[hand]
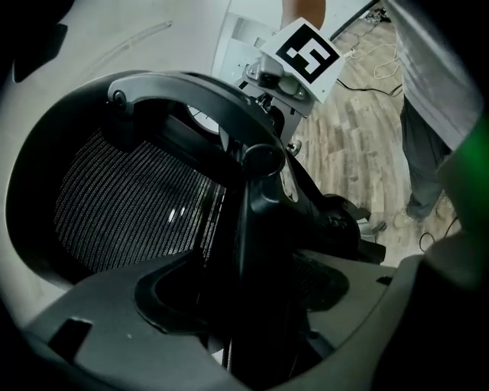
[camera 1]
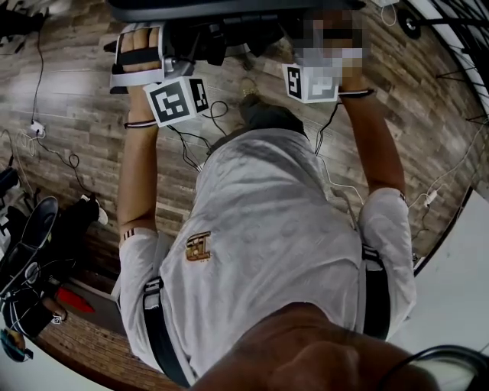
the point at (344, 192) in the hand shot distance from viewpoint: 1078 mm
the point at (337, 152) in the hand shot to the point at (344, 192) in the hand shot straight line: 556 mm
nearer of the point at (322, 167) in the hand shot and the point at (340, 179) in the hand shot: The point at (340, 179) in the hand shot
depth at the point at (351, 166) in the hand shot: 1040 mm
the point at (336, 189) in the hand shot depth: 1186 mm
